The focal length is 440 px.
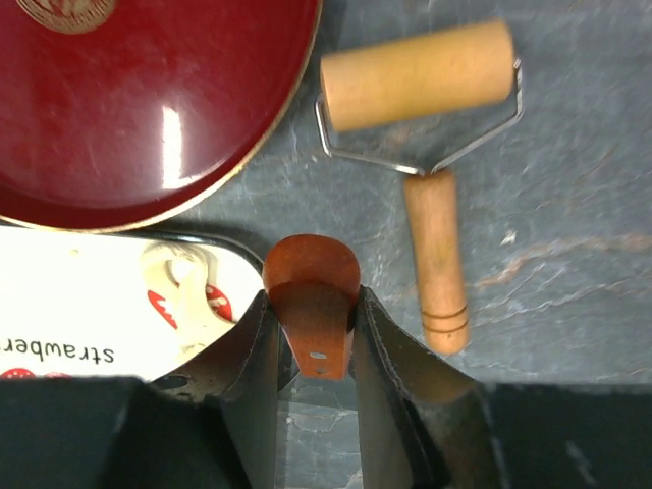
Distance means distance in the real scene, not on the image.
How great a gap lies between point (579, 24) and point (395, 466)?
268 millimetres

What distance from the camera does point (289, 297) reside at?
13.0cm

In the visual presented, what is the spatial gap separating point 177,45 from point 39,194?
5.25 inches

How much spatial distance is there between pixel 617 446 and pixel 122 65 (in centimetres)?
29.3

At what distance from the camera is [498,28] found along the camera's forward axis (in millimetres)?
214

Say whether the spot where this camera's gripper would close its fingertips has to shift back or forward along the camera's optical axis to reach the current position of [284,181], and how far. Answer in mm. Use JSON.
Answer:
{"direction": "forward", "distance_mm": 129}

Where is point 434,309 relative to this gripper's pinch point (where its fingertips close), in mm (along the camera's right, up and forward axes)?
(69, -22, 120)

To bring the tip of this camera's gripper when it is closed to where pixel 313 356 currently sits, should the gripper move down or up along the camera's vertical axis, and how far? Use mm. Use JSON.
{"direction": "down", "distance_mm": 26}

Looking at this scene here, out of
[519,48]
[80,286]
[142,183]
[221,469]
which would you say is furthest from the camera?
[80,286]

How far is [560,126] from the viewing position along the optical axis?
10.16 inches

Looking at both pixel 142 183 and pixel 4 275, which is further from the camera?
pixel 4 275

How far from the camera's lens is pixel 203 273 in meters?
0.283

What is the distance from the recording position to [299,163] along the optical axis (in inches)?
10.80

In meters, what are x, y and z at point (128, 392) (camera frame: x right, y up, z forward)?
(-0.016, -0.012, 0.036)

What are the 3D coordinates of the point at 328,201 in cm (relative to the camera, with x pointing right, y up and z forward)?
(0.2, 2.7, 28.0)

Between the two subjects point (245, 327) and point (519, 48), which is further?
point (519, 48)

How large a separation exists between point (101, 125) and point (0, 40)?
2.91 inches

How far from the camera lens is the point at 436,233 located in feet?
0.824

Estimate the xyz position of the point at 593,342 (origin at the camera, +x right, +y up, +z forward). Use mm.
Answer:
(182, -67, 298)

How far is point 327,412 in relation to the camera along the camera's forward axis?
12.93 inches

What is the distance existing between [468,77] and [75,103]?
0.228 m

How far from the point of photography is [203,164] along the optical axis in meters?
0.270

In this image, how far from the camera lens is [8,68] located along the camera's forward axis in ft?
0.863

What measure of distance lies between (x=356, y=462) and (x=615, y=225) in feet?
0.817

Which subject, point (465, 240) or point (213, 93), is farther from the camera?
point (465, 240)

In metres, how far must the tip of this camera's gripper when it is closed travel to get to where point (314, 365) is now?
0.044

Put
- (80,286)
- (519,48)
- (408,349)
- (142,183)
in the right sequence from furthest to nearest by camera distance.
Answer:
(80,286)
(142,183)
(519,48)
(408,349)
